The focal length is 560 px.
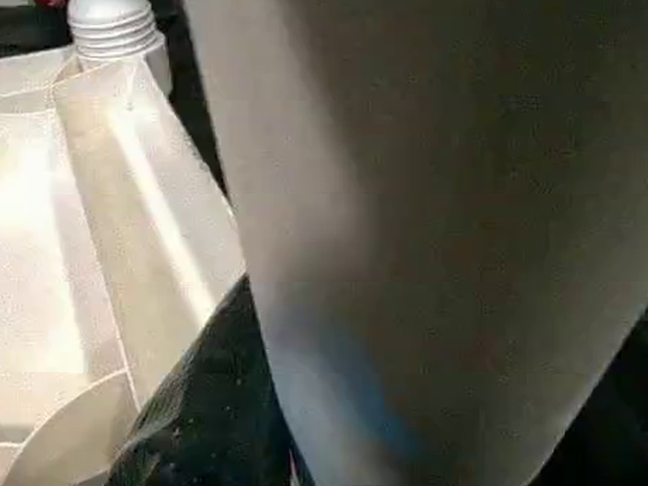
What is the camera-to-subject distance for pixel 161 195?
305 millimetres

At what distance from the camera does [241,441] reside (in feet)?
0.227

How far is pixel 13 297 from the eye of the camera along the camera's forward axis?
252mm

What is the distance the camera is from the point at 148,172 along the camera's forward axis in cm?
32.4

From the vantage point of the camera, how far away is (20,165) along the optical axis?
333mm

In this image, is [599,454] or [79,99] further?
[79,99]

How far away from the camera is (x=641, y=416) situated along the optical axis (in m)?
0.064

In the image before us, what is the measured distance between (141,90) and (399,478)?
0.380 m

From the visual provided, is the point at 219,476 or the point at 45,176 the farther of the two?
the point at 45,176

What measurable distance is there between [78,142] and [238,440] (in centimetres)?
32.8

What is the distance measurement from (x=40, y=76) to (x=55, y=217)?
18.8 centimetres

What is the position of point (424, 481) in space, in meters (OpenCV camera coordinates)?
(0.013, 0.031, 0.072)

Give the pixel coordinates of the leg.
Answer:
(447, 181)

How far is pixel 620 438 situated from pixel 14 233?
0.290 metres

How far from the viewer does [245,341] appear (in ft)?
0.255

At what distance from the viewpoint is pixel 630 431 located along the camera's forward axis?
0.064 meters

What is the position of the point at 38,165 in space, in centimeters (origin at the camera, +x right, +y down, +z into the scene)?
(-16.5, -4.5, 33.2)

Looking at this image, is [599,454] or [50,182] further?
[50,182]
